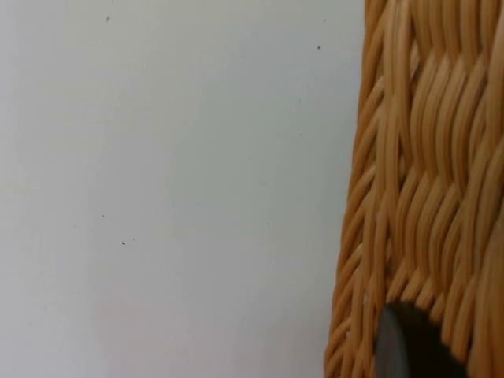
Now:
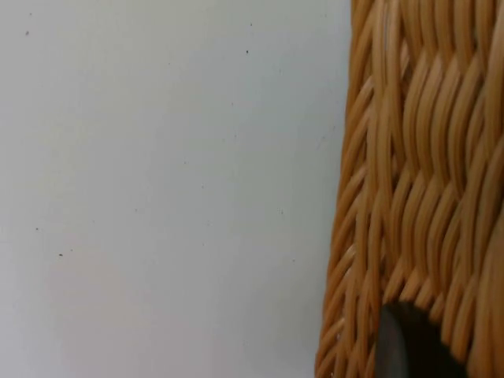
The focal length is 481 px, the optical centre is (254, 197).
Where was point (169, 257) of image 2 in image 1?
[234, 253]
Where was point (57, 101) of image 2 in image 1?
[139, 88]
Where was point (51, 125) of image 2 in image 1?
[131, 112]
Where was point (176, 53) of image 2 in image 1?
[255, 46]
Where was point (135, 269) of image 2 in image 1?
[201, 264]
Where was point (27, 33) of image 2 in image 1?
[114, 18]
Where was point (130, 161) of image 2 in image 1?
[203, 153]
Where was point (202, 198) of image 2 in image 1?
[270, 196]
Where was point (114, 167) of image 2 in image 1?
[187, 158]
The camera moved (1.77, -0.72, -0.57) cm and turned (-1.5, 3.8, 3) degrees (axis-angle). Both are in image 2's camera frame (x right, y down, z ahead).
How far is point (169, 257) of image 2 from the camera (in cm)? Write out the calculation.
In image 1: (234, 253)
Lens distortion: small
Corrected for the turn = (234, 253) rotated by (1.5, -3.8, -3) degrees = (205, 242)
Parallax in x = 205 - 169 = 36 px
Pixels from centre = 205 - 254 = -49 px
Depth = (focal length · move right - pixels from centre · move ahead) / parallax = (481 · 1.77 - (-49) · (-0.57)) / 36 = (851.37 - 27.93) / 36 = 823.44 / 36 = 22.9 cm
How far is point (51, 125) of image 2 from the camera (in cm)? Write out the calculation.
In image 1: (131, 112)
Lens distortion: small
Corrected for the turn = (131, 112) rotated by (1.5, -3.8, -3) degrees = (91, 105)
Parallax in x = 91 - 51 = 40 px
Pixels from centre = 91 - 254 = -163 px
Depth = (focal length · move right - pixels from centre · move ahead) / parallax = (481 · 1.77 - (-163) · (-0.57)) / 40 = (851.37 - 92.91) / 40 = 758.46 / 40 = 19.0 cm
